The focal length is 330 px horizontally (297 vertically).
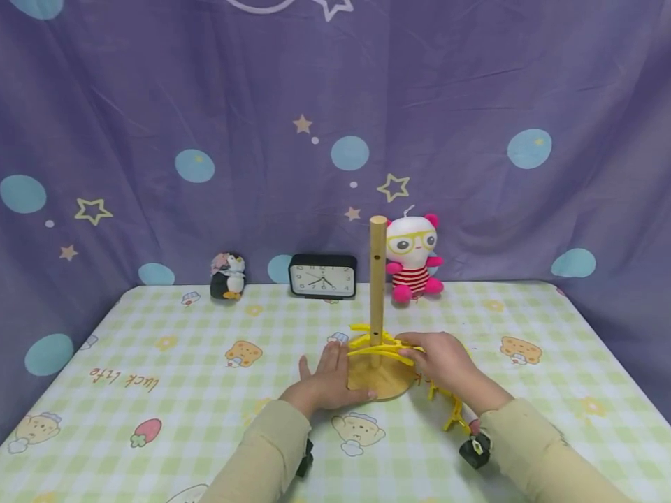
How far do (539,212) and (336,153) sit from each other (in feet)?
1.330

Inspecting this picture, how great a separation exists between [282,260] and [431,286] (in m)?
0.338

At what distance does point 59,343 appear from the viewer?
612 millimetres

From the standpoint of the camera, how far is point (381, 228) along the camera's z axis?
38.3 centimetres

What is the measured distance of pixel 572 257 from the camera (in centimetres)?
68.8

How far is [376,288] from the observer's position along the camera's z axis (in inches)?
17.88

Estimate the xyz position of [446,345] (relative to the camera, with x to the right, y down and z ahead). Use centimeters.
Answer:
(15.3, 14.5, 46.5)

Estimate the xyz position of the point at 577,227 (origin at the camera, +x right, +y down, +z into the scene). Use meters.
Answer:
(0.459, -0.050, 0.647)

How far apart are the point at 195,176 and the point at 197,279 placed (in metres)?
0.297

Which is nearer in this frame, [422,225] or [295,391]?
[295,391]

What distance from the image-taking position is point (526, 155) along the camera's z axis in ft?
1.930

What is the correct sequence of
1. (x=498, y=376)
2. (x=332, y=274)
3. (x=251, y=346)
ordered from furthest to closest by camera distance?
(x=332, y=274), (x=251, y=346), (x=498, y=376)

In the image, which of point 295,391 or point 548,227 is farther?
point 548,227

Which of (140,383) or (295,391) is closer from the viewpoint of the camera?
(295,391)

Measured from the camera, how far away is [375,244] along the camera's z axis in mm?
399

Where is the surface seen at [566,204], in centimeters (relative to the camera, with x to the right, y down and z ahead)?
(42.2, -9.6, 62.1)

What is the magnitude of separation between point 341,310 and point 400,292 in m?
0.131

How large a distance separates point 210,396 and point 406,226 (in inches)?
19.45

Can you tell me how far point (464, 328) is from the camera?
0.660 metres

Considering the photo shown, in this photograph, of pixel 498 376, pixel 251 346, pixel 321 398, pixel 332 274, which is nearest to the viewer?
pixel 321 398

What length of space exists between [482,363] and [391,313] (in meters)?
0.190

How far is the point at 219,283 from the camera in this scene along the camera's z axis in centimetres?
71.3

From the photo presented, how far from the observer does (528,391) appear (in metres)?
0.542
